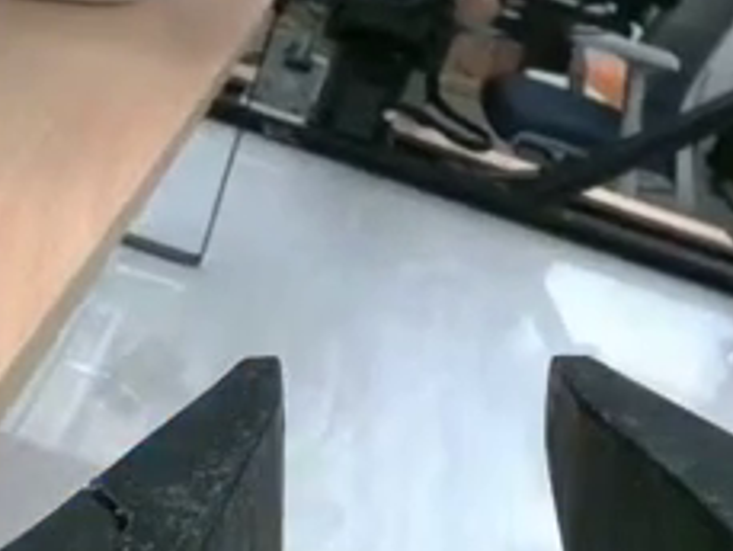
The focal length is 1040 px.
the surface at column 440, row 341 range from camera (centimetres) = 58.3
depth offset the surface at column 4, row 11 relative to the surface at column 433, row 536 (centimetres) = -12.3
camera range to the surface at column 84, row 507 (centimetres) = 7.2
